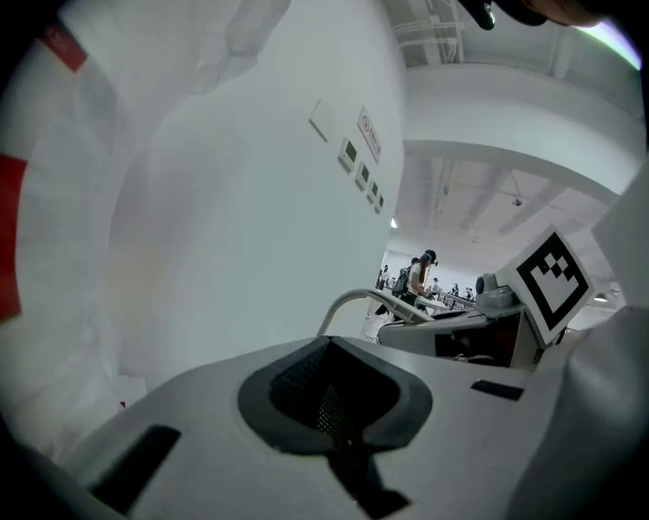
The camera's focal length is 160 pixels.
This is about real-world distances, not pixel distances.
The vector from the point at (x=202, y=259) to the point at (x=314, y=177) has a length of 32.6 cm.
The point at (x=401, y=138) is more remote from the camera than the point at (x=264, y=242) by 67.8 cm.
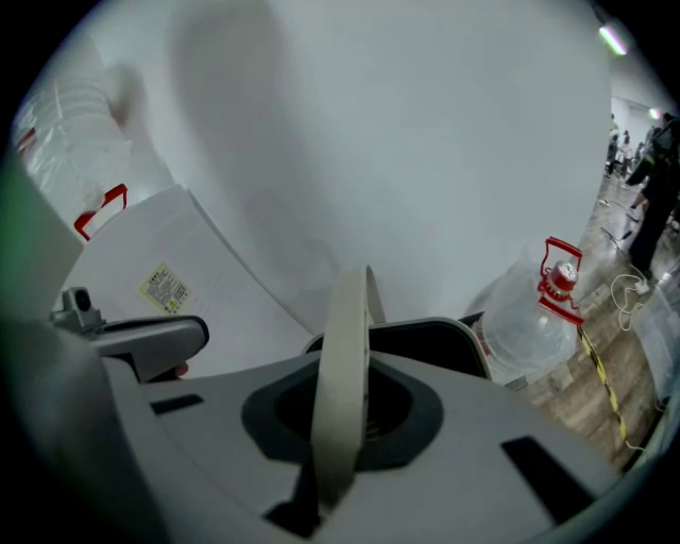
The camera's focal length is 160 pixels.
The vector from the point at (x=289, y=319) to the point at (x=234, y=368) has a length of 21.9 cm.
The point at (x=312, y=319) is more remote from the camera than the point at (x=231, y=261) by 20.8 cm.
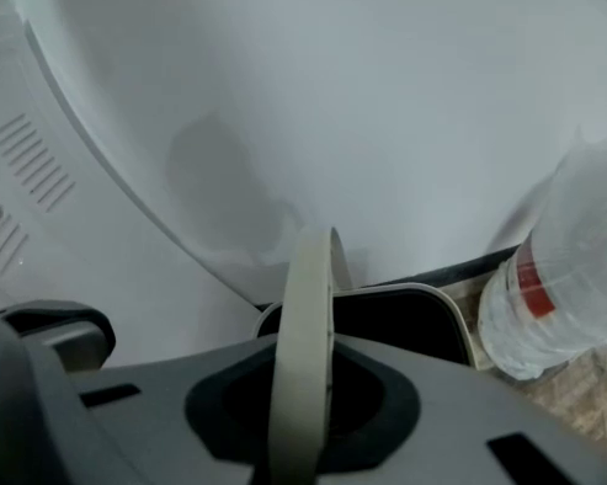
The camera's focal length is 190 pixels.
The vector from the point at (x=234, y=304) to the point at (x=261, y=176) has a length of 30.0 cm.
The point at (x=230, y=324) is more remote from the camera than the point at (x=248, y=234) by 8.5 cm.
